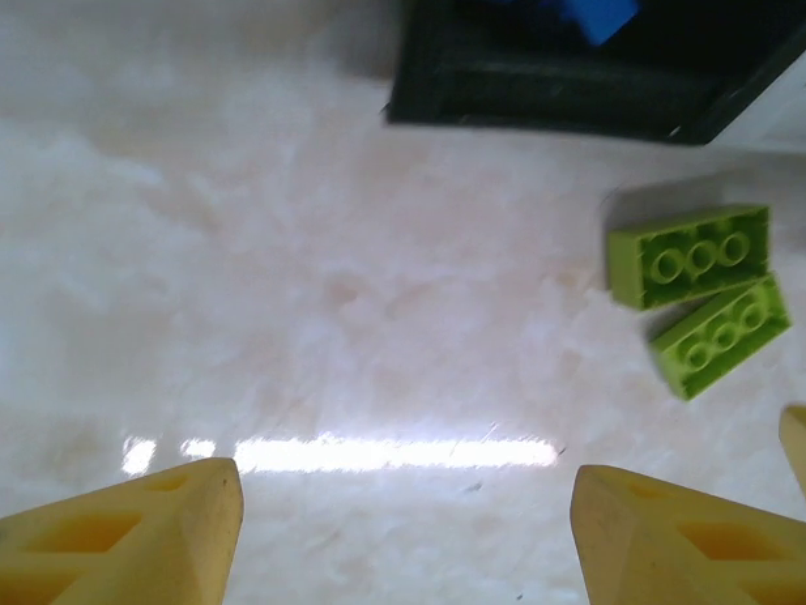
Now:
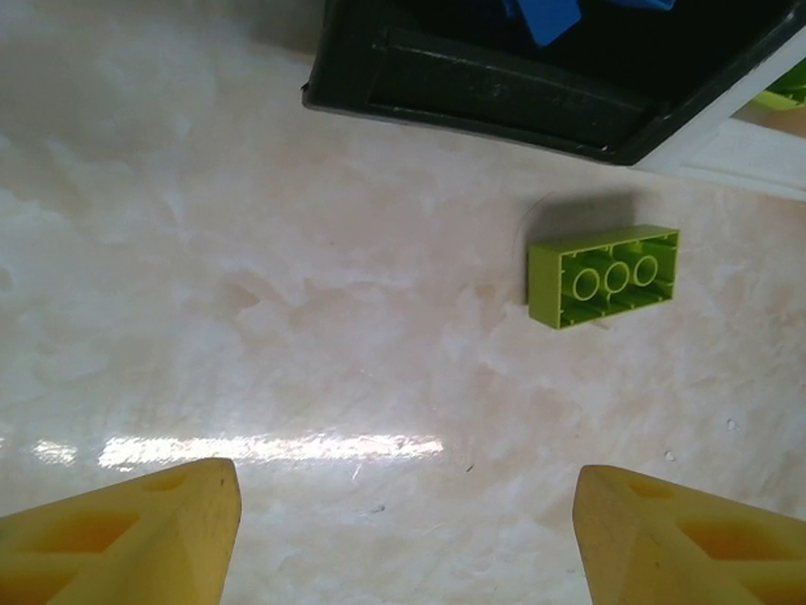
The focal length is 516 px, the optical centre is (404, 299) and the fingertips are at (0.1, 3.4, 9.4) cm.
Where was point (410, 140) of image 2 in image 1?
[484, 144]
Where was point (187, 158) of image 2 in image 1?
[293, 178]
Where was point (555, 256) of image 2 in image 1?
[631, 241]
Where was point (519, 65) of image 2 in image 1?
[574, 65]
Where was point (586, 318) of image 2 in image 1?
[669, 300]
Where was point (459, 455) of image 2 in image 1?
[551, 437]
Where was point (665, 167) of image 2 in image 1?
[743, 143]
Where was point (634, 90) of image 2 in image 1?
[697, 72]
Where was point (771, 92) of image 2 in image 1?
out of view
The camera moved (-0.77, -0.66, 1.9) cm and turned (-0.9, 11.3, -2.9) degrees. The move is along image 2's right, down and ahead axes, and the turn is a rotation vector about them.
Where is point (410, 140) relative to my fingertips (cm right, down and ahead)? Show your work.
Same point in image 1: (484, 144)
Lens distortion: small
Without the rotation = (484, 144) rotated by (0.9, -11.3, 2.9) degrees = (390, 139)
Shift in x = 390 - 410 = -20 px
Pixels from centre = 390 - 404 = -14 px
Depth = (focal length * move right - pixels from centre * move ahead) / shift = (516 * (-0.77) - (-14) * 1.9) / (-20) = (-397.32 - (-26.6)) / (-20) = -370.72 / (-20) = 18.5 cm
Right of the camera = (x - centre x) * depth / focal length = (410 - 404) * 18.5 / 516 = 0.2 cm
Down from the camera = (y - centre y) * depth / focal length = (140 - 299) * 18.5 / 516 = -5.7 cm
Offset = (right, down, depth) - fingertips = (0.2, -5.7, 18.5) - (0.1, 3.4, 9.4) = (0.1, -9.1, 9.1) cm
Would closing now pinch that exact spot? no
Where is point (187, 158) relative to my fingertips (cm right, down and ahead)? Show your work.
Same point in image 1: (293, 178)
Lens distortion: small
Without the rotation = (293, 178) rotated by (0.9, -11.3, 2.9) degrees = (187, 153)
Shift in y = 153 - 158 = -5 px, too small to triangulate
Depth by eye ≈ 15.4 cm
Right of the camera = (x - centre x) * depth / focal length = (187 - 404) * 15.4 / 516 = -6.5 cm
Down from the camera = (y - centre y) * depth / focal length = (158 - 299) * 15.4 / 516 = -4.2 cm
Offset = (right, down, depth) - fingertips = (-6.5, -4.2, 15.4) - (0.1, 3.4, 9.4) = (-6.6, -7.6, 6.0) cm
Would closing now pinch that exact spot? no
